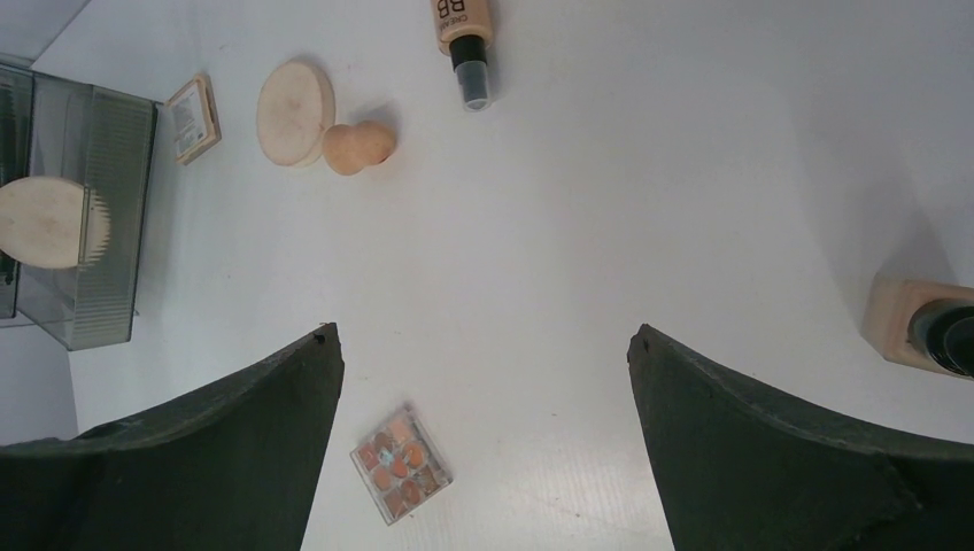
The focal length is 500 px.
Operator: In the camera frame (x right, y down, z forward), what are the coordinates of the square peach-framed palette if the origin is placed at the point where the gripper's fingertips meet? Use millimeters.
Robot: [-65, 135, 229]
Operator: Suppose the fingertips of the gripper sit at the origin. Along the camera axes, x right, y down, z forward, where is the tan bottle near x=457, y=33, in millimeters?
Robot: [-19, -170, 162]
